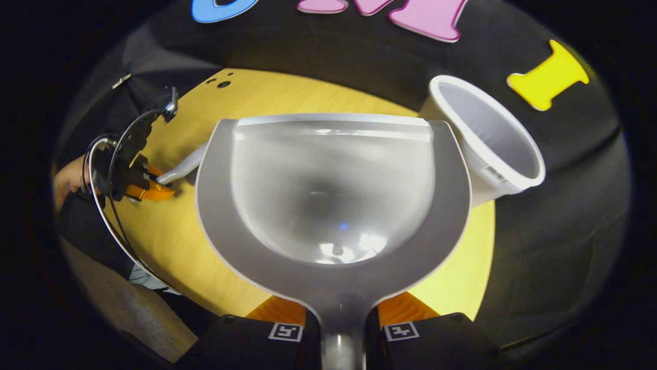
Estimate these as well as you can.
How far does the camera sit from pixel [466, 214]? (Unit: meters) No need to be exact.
0.10 m
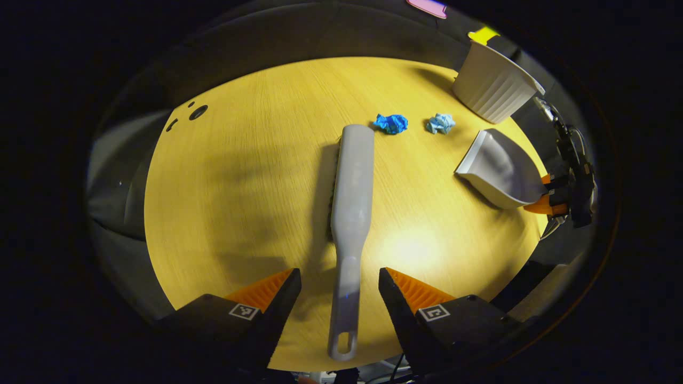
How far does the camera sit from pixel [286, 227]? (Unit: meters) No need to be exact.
0.18 m
